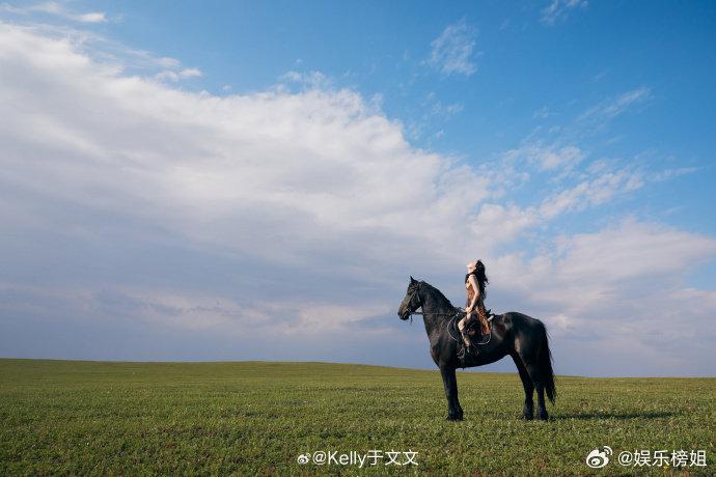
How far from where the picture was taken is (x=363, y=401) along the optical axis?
20906mm

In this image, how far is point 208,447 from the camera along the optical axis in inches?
460

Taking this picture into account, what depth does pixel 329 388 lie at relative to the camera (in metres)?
30.8

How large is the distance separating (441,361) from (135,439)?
8571 millimetres

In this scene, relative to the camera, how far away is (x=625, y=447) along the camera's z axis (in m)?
10.6

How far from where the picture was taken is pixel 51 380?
148 feet

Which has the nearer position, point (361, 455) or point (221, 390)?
point (361, 455)

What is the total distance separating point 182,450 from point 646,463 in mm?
9726

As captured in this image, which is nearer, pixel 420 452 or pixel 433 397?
pixel 420 452

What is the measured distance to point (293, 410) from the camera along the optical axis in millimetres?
17922

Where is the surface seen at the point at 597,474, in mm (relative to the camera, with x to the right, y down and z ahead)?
(4308, 4252, 9094)

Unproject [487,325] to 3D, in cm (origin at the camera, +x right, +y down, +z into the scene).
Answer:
(370, 248, 1448)

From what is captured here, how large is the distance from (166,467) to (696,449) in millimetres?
10928

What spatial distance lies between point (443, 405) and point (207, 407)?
29.9ft

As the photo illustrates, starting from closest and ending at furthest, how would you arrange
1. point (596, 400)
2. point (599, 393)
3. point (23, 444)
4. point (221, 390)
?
point (23, 444)
point (596, 400)
point (599, 393)
point (221, 390)

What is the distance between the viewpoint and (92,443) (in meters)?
12.4

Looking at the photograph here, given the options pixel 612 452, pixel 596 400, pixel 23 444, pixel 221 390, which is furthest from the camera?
pixel 221 390

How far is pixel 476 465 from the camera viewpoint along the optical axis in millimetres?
9789

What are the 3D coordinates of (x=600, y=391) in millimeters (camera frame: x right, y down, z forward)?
(12703, 8025, 26469)

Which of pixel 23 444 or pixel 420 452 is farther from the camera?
pixel 23 444

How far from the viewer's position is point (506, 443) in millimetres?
11344

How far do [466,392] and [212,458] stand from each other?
17522 mm

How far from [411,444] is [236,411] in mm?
8744
